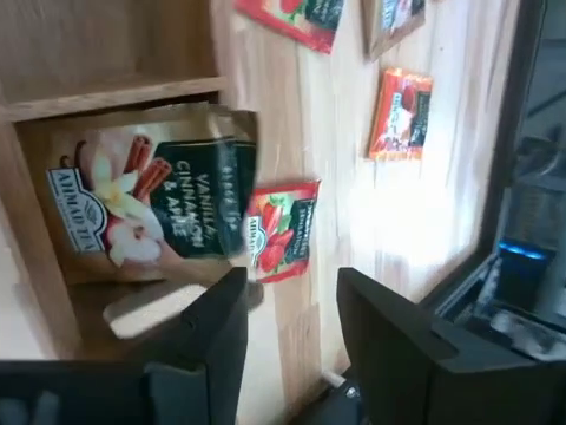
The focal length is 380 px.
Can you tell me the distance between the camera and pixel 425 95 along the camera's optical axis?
0.315 metres

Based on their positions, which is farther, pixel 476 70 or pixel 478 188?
pixel 478 188

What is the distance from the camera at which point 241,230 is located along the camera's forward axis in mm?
134

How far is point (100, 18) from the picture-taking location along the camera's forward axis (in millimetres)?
133

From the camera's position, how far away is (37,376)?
0.034 metres

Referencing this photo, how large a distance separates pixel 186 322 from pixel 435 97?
0.324 m

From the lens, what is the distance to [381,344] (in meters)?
0.078

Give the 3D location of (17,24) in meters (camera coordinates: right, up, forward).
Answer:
(-0.085, 0.060, 0.117)

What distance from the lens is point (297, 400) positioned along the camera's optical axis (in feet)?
1.031

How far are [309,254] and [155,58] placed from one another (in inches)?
6.48

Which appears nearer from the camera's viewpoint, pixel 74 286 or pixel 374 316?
pixel 374 316

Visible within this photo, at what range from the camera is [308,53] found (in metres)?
0.217

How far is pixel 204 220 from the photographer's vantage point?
0.127 meters

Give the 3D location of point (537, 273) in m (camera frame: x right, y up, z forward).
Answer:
(1.943, -0.467, 3.050)

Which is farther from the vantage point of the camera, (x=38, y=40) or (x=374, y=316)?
(x=38, y=40)

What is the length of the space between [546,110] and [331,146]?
12.426 ft

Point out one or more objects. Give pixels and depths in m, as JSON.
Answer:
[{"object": "vanilla sachet", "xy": [151, 195], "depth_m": 0.123}]

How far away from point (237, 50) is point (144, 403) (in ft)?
0.584
